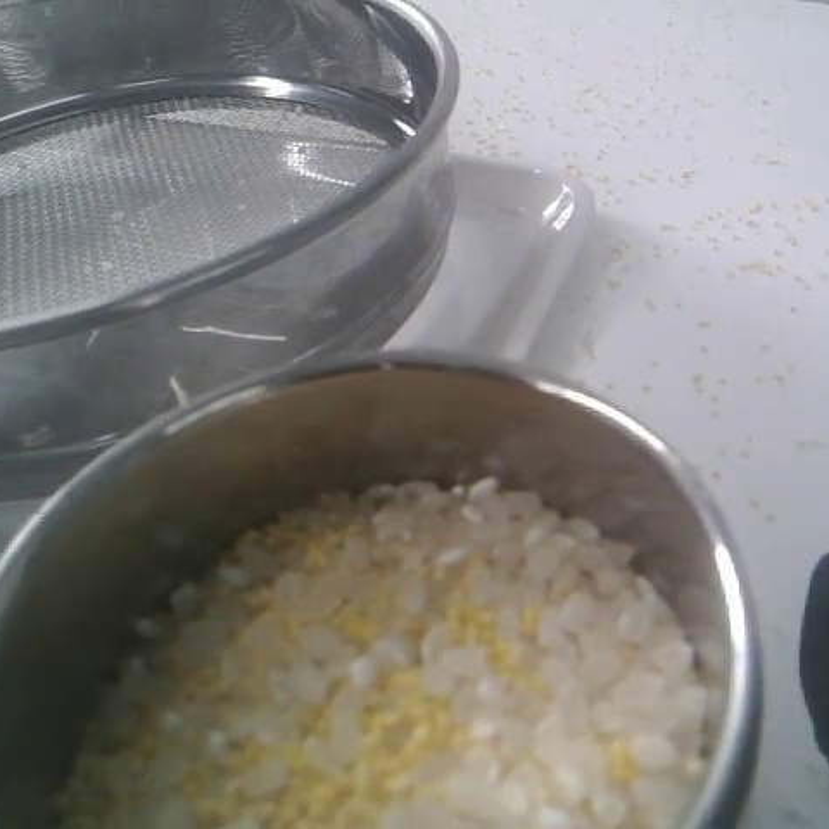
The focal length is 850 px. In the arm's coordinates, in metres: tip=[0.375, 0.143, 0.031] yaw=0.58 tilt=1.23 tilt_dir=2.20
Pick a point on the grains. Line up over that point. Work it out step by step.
Grains: at (434, 657)
Going straight down, the gripper lands at: (480, 604)
Offset right in the image ≈ -0.002 m
Offset up in the image ≈ -0.023 m
Image right, in the arm's axes = (cos(yaw), sin(yaw)) = (cos(0.58), sin(0.58)) = (0.836, 0.548)
Image up, in the arm's axes = (-sin(yaw), cos(yaw)) = (-0.548, 0.836)
Move = offset right × image right + offset up × image up = -0.002 × (0.836, 0.548) + (-0.023) × (-0.548, 0.836) = (0.011, -0.020) m
Target = tip + move = (0.375, 0.143) + (0.011, -0.020) = (0.386, 0.123) m
Distance to move = √(0.011² + (-0.020)²) = 0.023 m
Lined up before the move (within 0.02 m)? 0.023 ≥ 0.02, so no
